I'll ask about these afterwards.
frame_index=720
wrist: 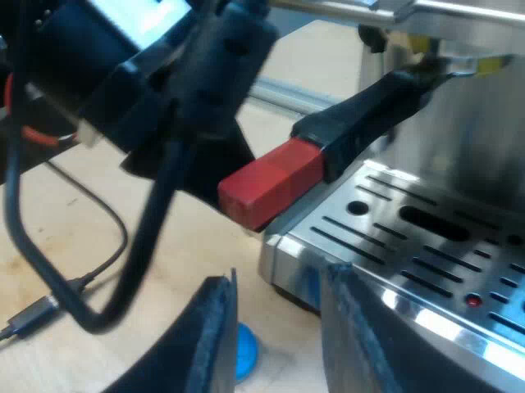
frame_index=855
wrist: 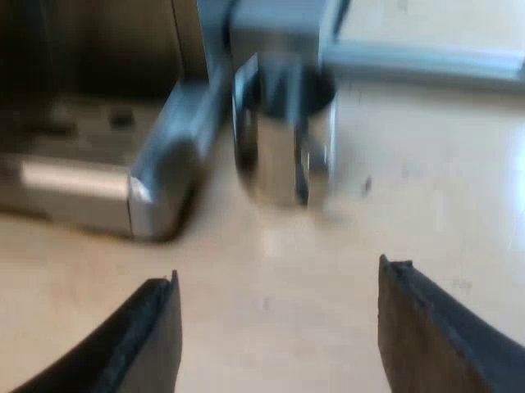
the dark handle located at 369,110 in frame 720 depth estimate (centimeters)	27
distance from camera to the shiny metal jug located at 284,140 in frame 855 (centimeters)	32
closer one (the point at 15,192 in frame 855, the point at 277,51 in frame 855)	point at 15,192 in frame 855
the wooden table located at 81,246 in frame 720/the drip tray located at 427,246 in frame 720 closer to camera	drip tray
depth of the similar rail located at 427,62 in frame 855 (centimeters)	47
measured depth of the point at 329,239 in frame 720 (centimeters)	38
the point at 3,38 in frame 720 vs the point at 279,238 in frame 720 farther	point at 279,238 in frame 720
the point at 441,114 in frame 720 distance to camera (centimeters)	38
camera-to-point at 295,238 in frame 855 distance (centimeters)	36
